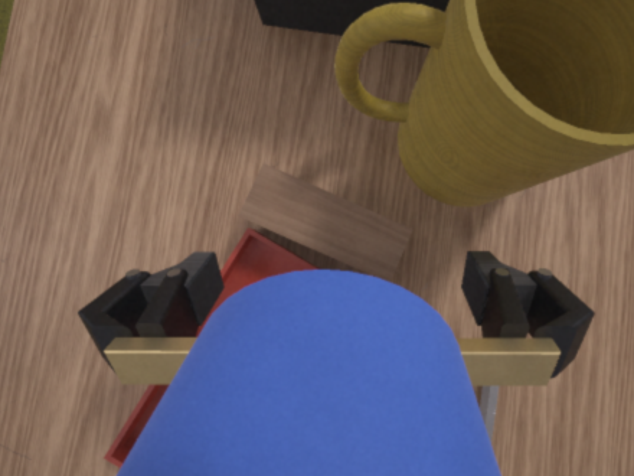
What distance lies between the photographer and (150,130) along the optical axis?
0.204 metres

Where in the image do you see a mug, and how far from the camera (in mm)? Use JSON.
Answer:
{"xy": [566, 35], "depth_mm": 128}

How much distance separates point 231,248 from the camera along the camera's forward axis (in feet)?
0.643

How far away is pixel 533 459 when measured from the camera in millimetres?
173

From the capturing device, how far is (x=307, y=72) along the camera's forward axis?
197 millimetres

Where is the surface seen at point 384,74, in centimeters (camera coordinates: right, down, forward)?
(4.3, -10.1, 19.3)

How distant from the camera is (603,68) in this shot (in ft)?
0.393

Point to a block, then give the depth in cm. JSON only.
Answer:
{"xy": [326, 222], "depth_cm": 15.9}

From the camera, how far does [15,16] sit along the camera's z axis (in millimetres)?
215

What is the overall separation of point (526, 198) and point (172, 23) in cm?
23.8

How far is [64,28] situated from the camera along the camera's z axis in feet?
0.696

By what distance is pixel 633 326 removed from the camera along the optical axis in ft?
0.559

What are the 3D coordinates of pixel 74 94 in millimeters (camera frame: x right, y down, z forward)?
(-138, -85, 209)
